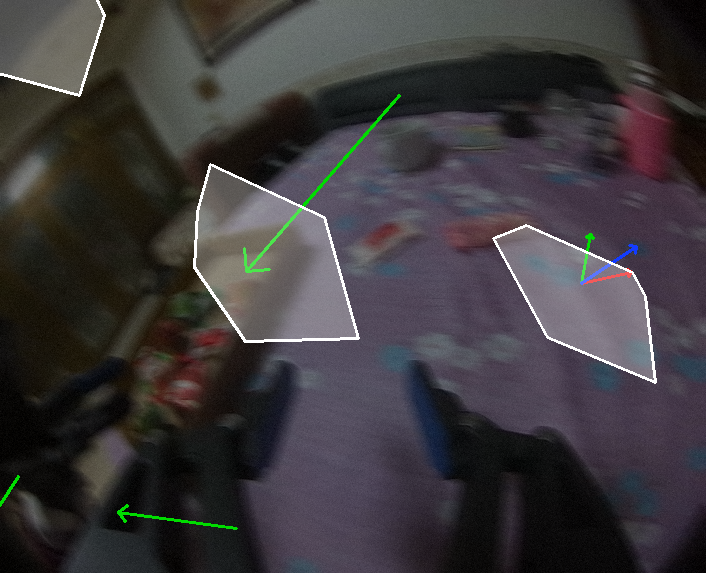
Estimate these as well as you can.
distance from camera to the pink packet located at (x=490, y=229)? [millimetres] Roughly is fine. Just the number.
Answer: 219
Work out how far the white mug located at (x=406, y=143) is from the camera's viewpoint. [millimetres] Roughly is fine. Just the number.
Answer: 334
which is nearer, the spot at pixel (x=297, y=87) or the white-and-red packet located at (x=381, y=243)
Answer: white-and-red packet located at (x=381, y=243)
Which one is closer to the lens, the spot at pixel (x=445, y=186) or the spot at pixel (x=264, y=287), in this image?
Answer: spot at pixel (x=264, y=287)
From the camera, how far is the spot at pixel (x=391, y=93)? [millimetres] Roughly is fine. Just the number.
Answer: 1153
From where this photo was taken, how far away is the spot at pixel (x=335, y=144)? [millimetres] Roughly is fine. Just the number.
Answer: 591
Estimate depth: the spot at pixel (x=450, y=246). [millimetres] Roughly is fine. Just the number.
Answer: 244
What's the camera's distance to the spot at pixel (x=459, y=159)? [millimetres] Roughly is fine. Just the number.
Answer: 339
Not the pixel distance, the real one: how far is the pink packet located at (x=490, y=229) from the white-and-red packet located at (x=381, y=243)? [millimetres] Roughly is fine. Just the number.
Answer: 110
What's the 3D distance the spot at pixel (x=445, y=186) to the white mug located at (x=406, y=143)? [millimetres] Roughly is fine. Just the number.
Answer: 91
